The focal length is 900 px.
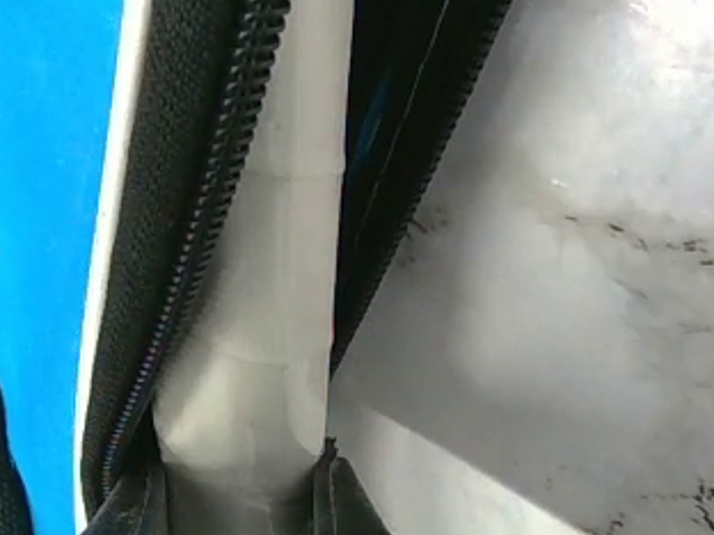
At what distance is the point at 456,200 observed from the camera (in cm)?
13.0

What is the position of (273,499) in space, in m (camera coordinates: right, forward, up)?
(-0.012, 0.128, -0.034)

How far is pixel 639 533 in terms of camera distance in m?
0.13

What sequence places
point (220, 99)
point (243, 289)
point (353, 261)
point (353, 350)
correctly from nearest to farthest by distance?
point (220, 99) → point (243, 289) → point (353, 261) → point (353, 350)

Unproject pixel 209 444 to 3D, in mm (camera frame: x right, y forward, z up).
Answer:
(-21, 122, -25)

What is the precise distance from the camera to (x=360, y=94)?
0.397 ft

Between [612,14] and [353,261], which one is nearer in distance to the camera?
[612,14]

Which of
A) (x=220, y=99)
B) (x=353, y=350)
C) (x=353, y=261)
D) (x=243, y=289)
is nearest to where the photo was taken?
(x=220, y=99)

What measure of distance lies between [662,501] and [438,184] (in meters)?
0.06

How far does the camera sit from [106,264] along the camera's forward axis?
0.10 meters

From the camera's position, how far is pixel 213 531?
0.13 metres

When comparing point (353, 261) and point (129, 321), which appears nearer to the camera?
point (129, 321)

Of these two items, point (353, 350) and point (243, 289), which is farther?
point (353, 350)

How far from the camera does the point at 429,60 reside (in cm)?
11.6

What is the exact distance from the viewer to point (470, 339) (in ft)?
0.46

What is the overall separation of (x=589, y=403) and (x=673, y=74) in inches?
1.90

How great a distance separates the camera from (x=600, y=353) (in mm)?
125

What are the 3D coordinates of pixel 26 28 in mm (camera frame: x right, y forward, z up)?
(-45, 121, 32)

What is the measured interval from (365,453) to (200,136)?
0.308 ft

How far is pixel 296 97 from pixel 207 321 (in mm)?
31

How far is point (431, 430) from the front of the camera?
15.4 centimetres

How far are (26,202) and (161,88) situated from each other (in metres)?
0.06
